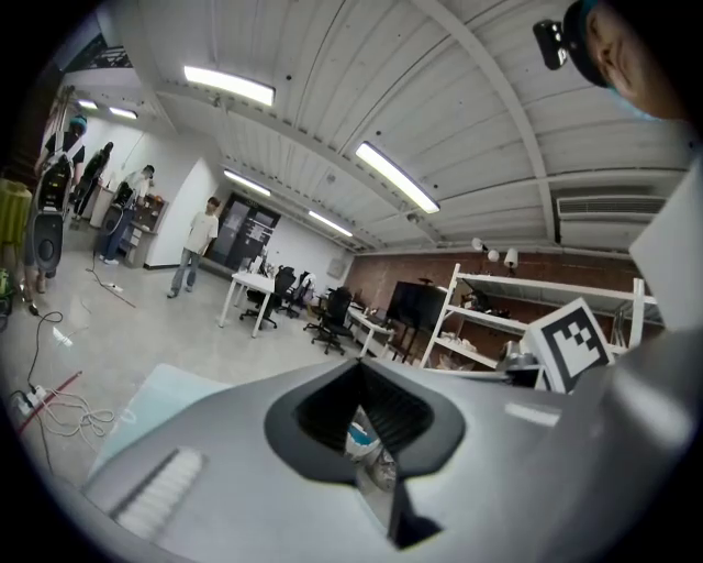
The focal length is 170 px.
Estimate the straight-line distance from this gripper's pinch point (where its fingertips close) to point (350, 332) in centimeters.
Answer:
304.6

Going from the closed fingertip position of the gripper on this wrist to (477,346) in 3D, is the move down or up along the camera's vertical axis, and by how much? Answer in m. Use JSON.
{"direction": "down", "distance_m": 0.860}

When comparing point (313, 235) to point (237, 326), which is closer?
point (237, 326)

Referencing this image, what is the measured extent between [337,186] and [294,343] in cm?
292.0

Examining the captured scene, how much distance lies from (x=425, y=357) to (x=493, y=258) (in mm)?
1441

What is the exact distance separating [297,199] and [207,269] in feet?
11.32

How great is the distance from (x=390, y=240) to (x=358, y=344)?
286.1cm

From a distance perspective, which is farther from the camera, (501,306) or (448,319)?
(448,319)

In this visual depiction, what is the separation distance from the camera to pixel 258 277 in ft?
8.78

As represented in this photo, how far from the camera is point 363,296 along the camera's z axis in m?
4.61

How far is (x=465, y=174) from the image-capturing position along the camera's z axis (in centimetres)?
150.5

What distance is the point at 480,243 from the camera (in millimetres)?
1705

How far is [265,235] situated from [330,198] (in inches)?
100.56

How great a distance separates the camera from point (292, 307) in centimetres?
474.7

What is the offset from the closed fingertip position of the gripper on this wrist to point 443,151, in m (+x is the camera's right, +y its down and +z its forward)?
(0.937, -1.418, 1.256)

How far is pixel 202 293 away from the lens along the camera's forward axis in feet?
8.11

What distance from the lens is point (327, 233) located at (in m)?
5.07

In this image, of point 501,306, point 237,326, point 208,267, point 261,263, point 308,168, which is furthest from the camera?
point 208,267

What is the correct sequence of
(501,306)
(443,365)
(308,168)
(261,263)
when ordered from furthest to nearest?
(261,263) → (308,168) → (501,306) → (443,365)

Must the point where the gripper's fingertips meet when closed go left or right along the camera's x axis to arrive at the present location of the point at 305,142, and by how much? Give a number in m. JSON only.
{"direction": "left", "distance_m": 0.646}

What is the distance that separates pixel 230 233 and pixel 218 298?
2615 mm

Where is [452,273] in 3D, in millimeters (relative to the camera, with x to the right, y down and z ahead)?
(1720, -103, 2656)

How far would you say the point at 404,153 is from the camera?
1613 mm

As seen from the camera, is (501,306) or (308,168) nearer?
(501,306)

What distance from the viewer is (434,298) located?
2.28 m

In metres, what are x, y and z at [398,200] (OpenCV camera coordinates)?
(0.719, -1.291, 2.509)

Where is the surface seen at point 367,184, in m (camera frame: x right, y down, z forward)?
(0.192, -1.402, 2.228)
